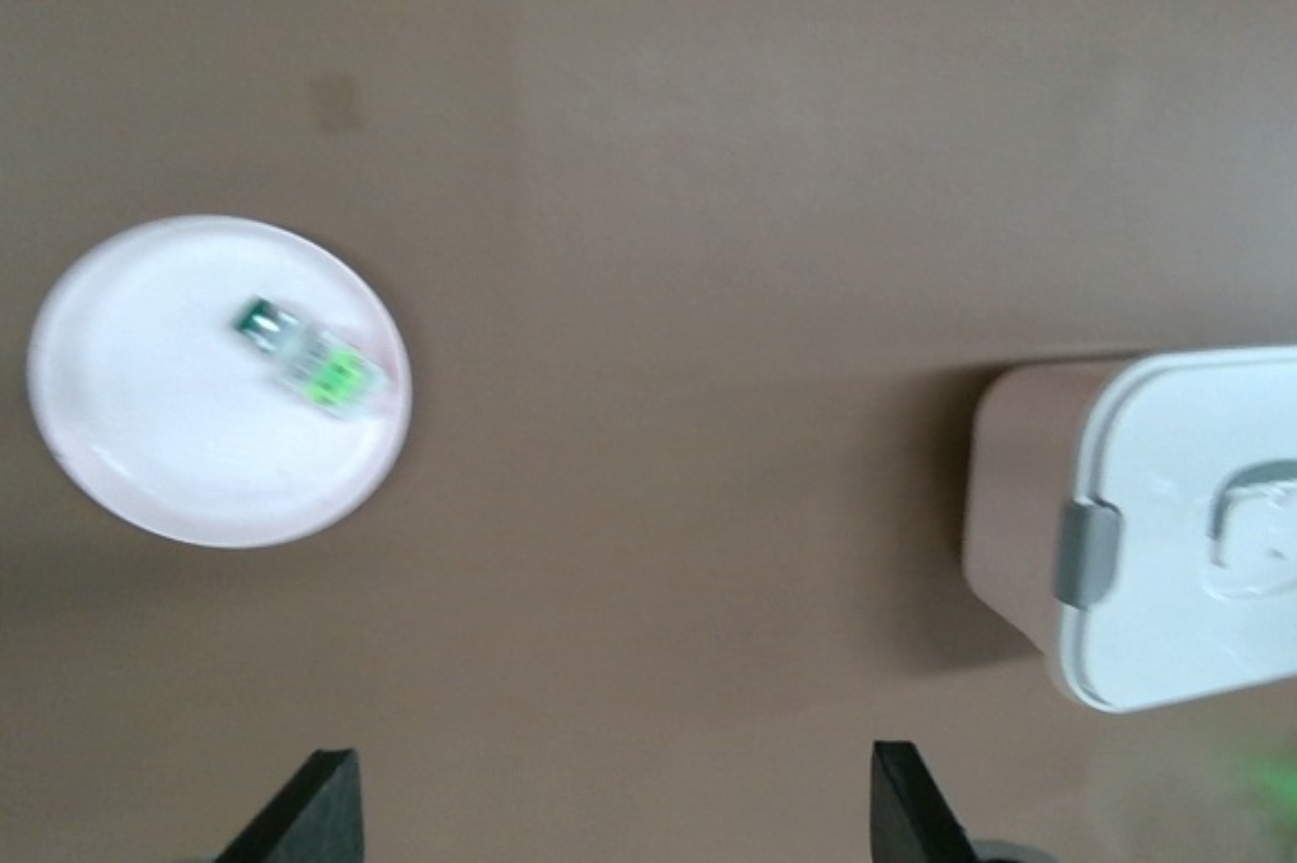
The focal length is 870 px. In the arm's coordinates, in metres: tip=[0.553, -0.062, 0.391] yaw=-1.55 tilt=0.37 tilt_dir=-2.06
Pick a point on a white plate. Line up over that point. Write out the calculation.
White plate: at (167, 417)
Going straight down, the gripper lands at: (450, 382)
Error right in the image ≈ -0.153 m
Error up in the image ≈ -0.005 m
Image right, in the arm's axes = (cos(yaw), sin(yaw)) = (cos(-1.55), sin(-1.55)) = (0.021, -1.000)
Image up, in the arm's axes = (-sin(yaw), cos(yaw)) = (1.000, 0.021)
Move = error right × image right + error up × image up = -0.153 × (0.021, -1.000) + (-0.005) × (1.000, 0.021) = (-0.008, 0.153) m
Target = tip + move = (0.553, -0.062) + (-0.008, 0.153) = (0.545, 0.091) m
Distance to move = √((-0.008)² + 0.153²) = 0.153 m
Already lined up (within 0.02 m)? 0.153 ≥ 0.02, so no
